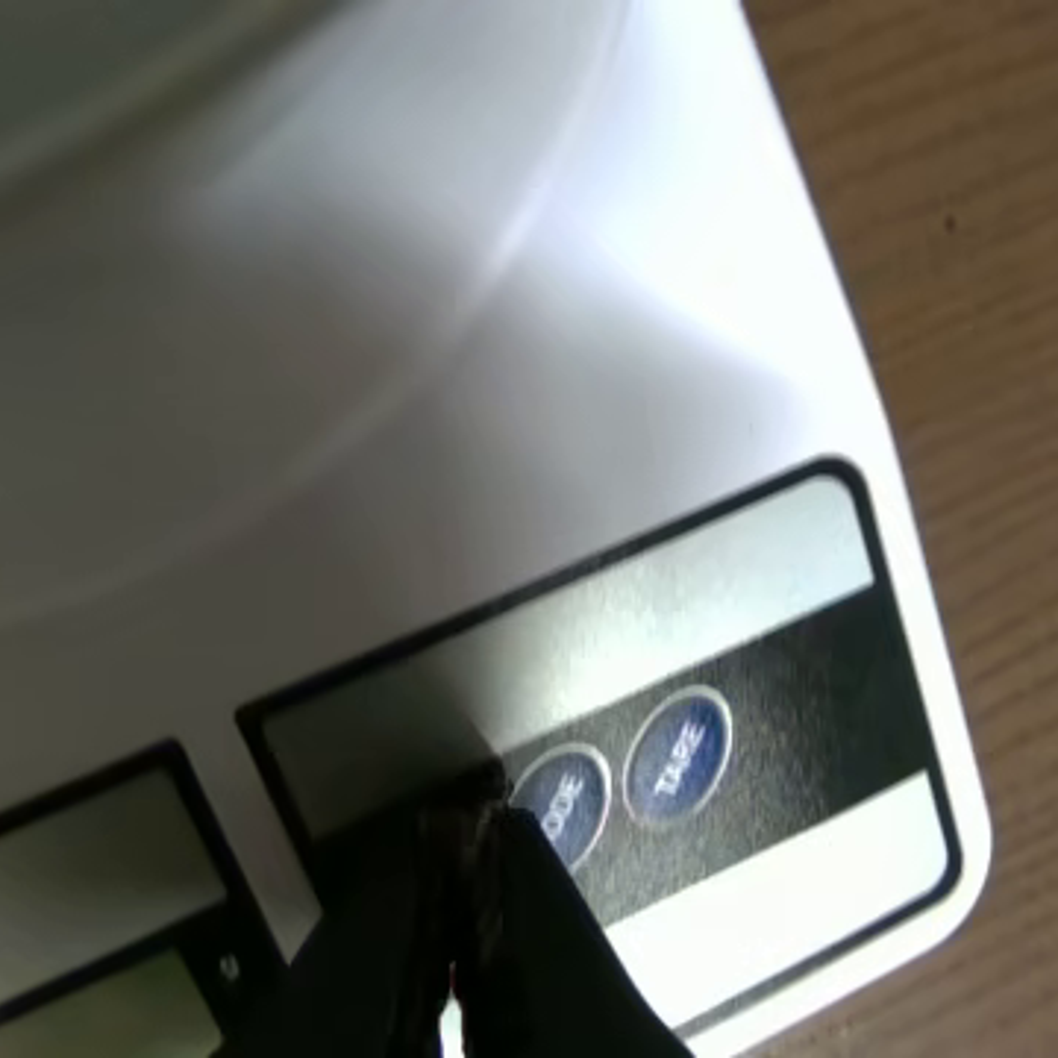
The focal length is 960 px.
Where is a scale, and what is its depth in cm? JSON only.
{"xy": [210, 459], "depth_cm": 8.8}
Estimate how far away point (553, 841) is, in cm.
9.9
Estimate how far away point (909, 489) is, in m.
0.12
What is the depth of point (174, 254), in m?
0.09
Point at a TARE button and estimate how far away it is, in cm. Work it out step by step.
Position in the image: (674, 765)
Opposite edges: (646, 823), (713, 689)
Size in the image = √((713 − 646)² + (823 − 689)²) = 150 px
Physical size ≈ 1.6 cm
Depth = focal length × physical size / size in the image = 960 × 1.6 / 150 = 10.2 cm
